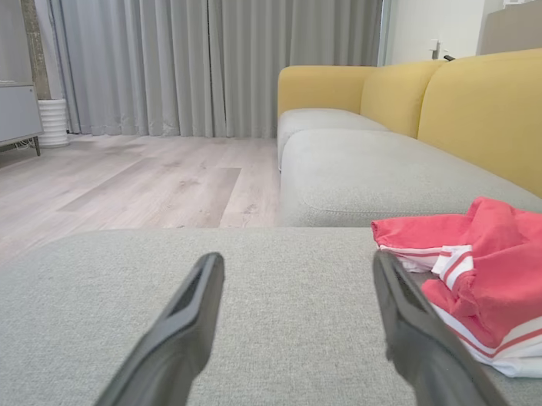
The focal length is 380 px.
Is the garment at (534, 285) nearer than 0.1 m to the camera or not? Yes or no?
No
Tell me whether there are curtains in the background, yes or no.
Yes, there are grey curtains in the background.
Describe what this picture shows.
A gripper's two dark fingers reach over a grey upholstered seat with a crumpled red and white cloth on it, with a yellow-backed sofa, a pale wood floor and grey curtains beyond.
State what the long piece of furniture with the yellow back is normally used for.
Sitting or lounging
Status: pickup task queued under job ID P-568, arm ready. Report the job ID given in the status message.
P-568
